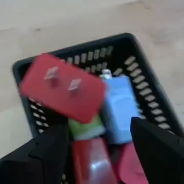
Is the pointing axis of your fingers within 10 millimetres of the light blue block seen at (120, 115)? Return a boolean.
false
Along the approach vector, what's the offset from the TCP to the light blue block seen at (120, 115)? [mm] No need to be exact.
30 millimetres
